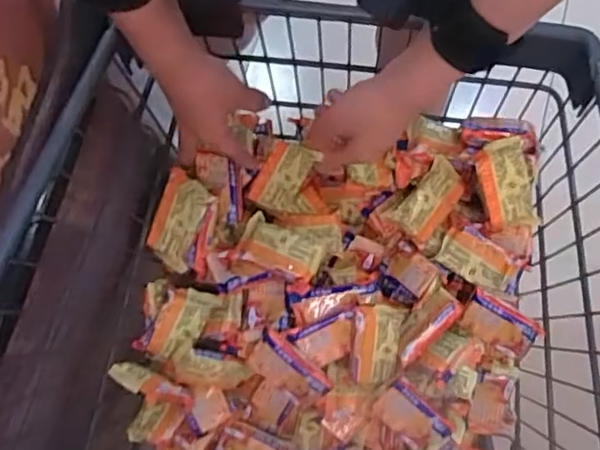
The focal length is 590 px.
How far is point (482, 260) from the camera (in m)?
0.530
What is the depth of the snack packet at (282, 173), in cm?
57.8
